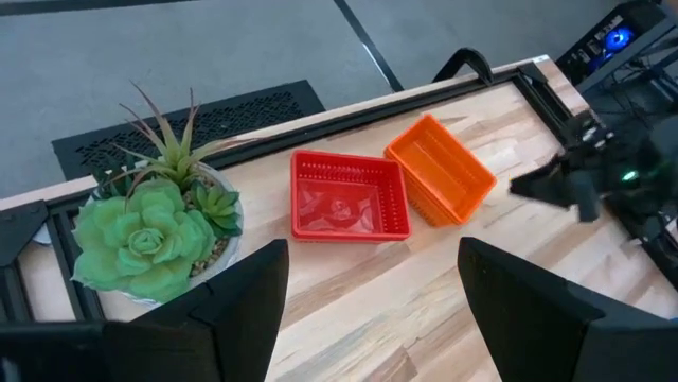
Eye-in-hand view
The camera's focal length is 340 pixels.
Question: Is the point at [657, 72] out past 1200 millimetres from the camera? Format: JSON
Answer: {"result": true}

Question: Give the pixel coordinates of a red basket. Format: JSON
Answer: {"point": [350, 196]}

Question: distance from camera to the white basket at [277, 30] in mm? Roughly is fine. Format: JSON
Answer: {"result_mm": null}

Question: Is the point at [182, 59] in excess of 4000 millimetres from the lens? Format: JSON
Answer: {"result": false}

